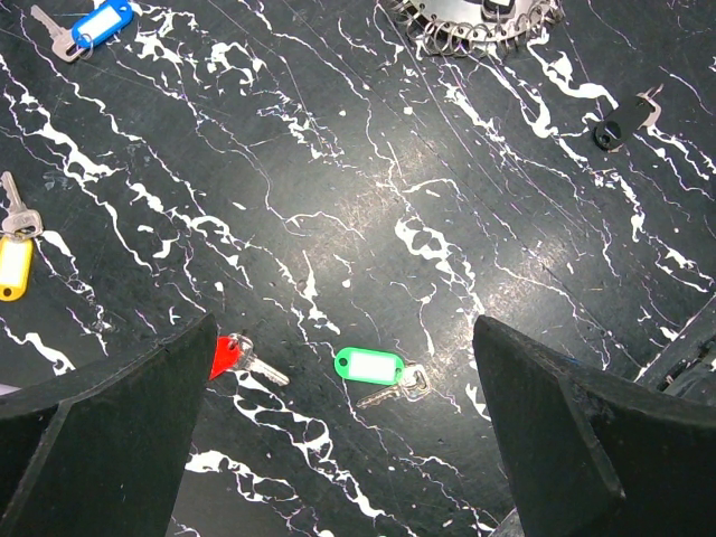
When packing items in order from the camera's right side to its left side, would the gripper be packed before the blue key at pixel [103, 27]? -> yes
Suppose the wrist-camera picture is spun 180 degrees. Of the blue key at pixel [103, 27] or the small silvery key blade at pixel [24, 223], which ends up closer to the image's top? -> the small silvery key blade
